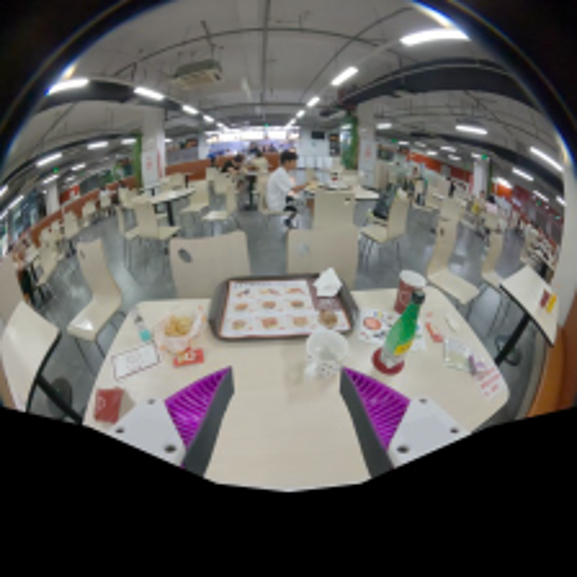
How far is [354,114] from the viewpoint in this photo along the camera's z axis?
4982 mm

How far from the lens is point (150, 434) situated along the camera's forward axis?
0.060 m

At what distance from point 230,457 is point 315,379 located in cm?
25.6

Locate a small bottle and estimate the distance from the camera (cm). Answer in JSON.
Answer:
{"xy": [405, 328], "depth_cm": 42.2}

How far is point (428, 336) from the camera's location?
0.576 m

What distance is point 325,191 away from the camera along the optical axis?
66.95 inches

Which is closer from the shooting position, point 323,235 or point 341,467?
point 341,467

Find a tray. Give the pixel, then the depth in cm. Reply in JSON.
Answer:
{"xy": [269, 310], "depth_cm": 66.3}

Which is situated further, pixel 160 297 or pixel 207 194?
pixel 207 194

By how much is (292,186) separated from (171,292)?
5.489 feet

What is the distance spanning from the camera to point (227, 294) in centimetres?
72.6

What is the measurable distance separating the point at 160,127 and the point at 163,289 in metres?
5.862

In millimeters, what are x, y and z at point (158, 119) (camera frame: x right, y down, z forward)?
(-3885, -4950, 4245)

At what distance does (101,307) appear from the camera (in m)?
1.085

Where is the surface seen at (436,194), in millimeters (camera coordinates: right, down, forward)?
(2979, -1885, 3548)

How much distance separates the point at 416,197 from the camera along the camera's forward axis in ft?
13.440

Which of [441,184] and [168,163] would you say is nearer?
[441,184]

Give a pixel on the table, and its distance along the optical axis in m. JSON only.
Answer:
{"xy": [284, 439], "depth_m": 0.358}

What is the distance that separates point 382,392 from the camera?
103 millimetres

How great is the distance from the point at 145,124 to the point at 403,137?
27.864ft
